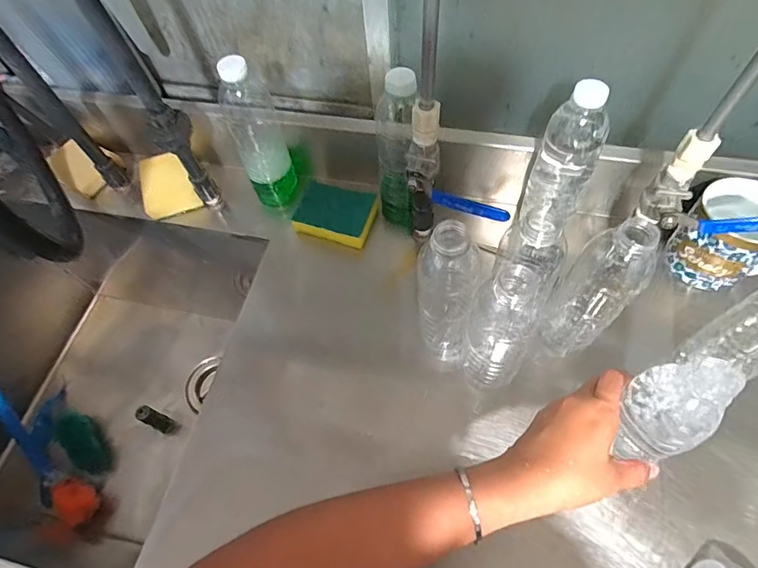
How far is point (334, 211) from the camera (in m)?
0.615
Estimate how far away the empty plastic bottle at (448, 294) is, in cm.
46.5
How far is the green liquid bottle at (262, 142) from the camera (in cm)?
59.2
